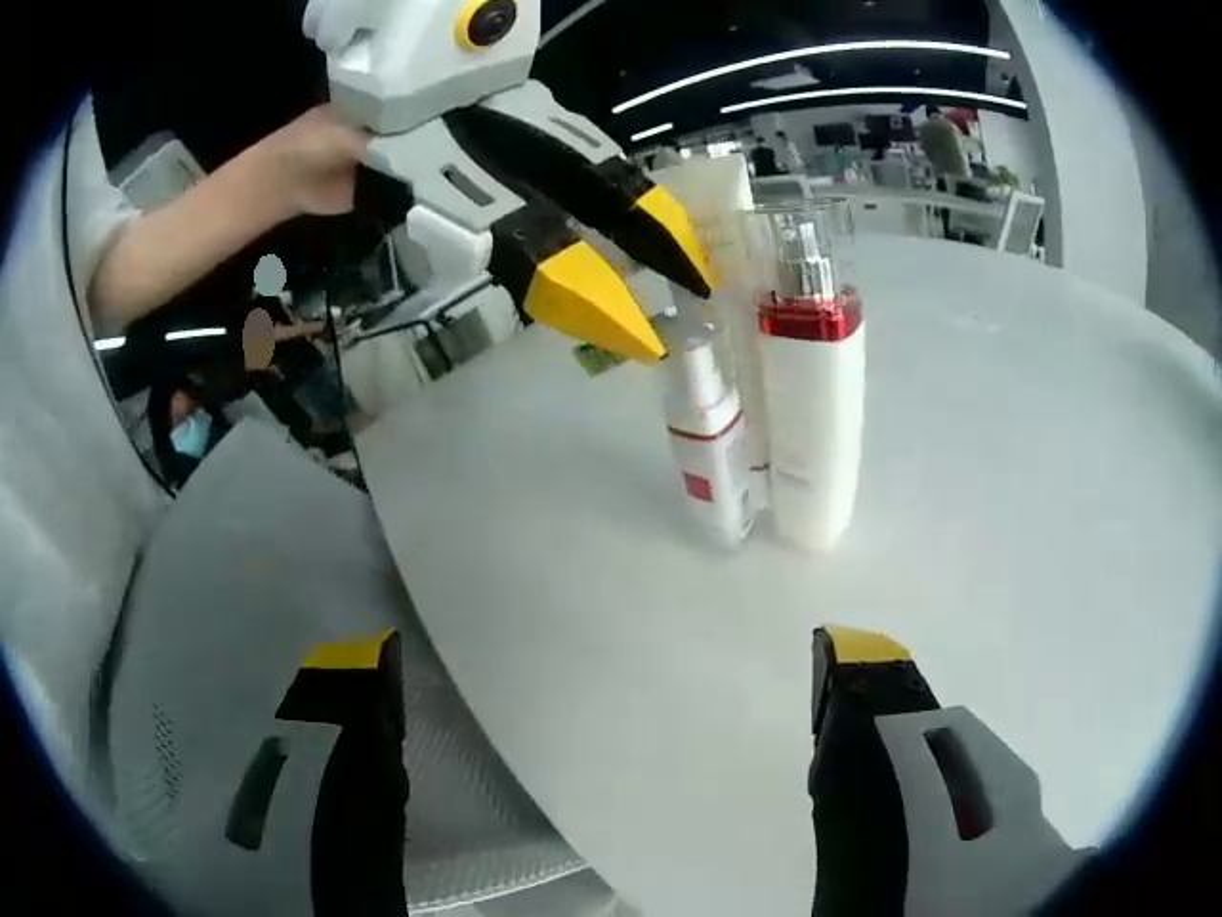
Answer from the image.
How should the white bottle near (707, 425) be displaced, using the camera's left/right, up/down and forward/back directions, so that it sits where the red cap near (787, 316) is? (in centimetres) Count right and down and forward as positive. (+2.4, -3.7, -3.1)
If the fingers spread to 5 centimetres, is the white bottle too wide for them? nope
